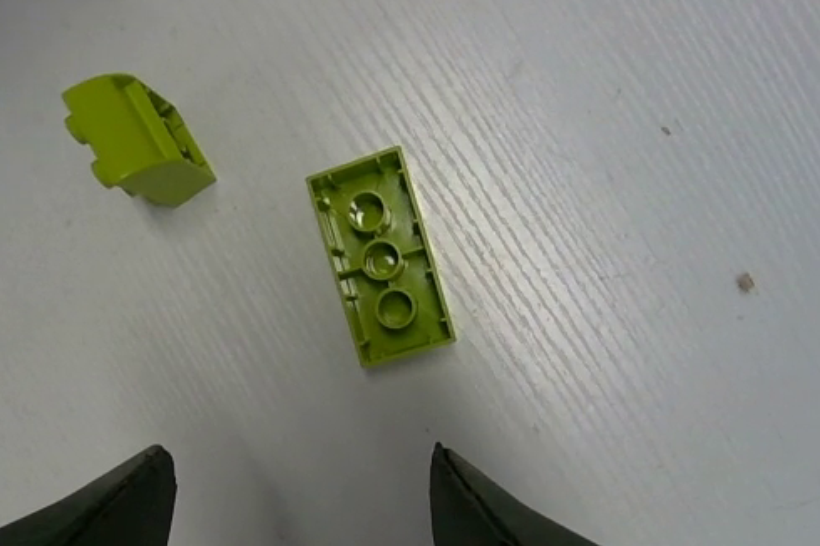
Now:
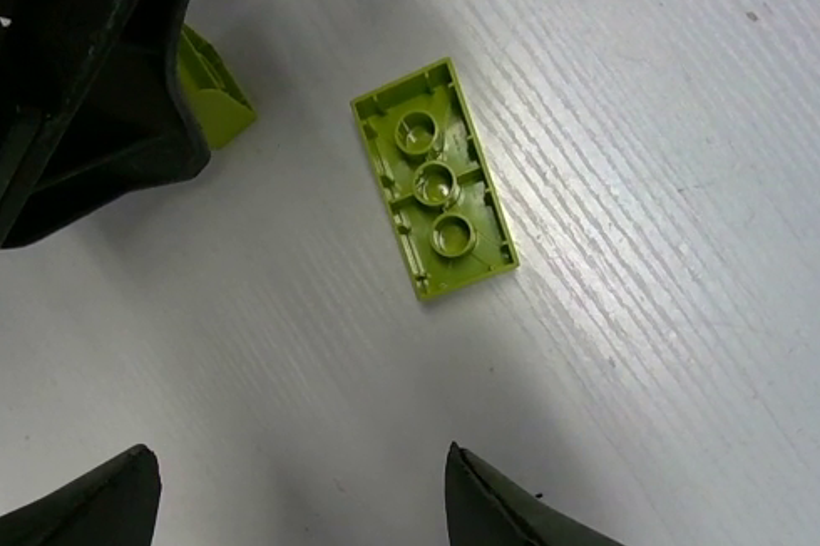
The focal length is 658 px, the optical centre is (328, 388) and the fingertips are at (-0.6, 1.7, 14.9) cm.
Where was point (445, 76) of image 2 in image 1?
[395, 163]
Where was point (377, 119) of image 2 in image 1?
[330, 193]
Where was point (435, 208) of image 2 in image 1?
[381, 282]
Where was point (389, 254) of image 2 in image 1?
[336, 318]
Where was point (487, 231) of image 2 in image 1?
[428, 307]
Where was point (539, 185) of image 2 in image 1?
[477, 263]
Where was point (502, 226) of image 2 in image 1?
[442, 304]
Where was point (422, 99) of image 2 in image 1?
[372, 179]
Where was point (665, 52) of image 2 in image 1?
[592, 154]
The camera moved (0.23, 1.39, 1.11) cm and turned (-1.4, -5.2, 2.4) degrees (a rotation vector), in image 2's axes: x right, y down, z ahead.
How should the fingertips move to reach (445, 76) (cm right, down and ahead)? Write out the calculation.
In image 1: (395, 163)
Lens distortion: small
Corrected for the turn = (395, 163) rotated by (1.4, 5.2, -2.4) degrees = (447, 138)
Parallax in y = 138 - 76 = 62 px
Pixels from centre = 138 - 388 = -250 px
Depth = (focal length * move down - pixels from centre * move ahead) / parallax = (658 * 1.39 - (-250) * 1.11) / 62 = (914.62 - (-277.5)) / 62 = 1192.12 / 62 = 19.2 cm
Right of the camera = (x - centre x) * depth / focal length = (445 - 328) * 19.2 / 658 = 3.4 cm
Down from the camera = (y - centre y) * depth / focal length = (76 - 388) * 19.2 / 658 = -9.1 cm
Offset = (right, down, depth) - fingertips = (3.4, -9.1, 19.2) - (-0.6, 1.7, 14.9) = (4.0, -10.8, 4.3) cm
Is that point where the fingertips would close? no
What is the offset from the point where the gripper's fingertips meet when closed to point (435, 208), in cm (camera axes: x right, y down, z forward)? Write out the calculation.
In image 1: (381, 282)
Lens distortion: small
Corrected for the turn = (381, 282) rotated by (1.4, 5.2, -2.4) degrees = (437, 261)
Parallax in y = 261 - 208 = 53 px
Pixels from centre = 261 - 388 = -127 px
Depth = (focal length * move down - pixels from centre * move ahead) / parallax = (658 * 1.39 - (-127) * 1.11) / 53 = (914.62 - (-140.97)) / 53 = 1055.59 / 53 = 19.9 cm
Right of the camera = (x - centre x) * depth / focal length = (435 - 328) * 19.9 / 658 = 3.2 cm
Down from the camera = (y - centre y) * depth / focal length = (208 - 388) * 19.9 / 658 = -5.4 cm
Offset = (right, down, depth) - fingertips = (3.2, -5.4, 19.9) - (-0.6, 1.7, 14.9) = (3.8, -7.1, 5.0) cm
Is that point where the fingertips would close? no
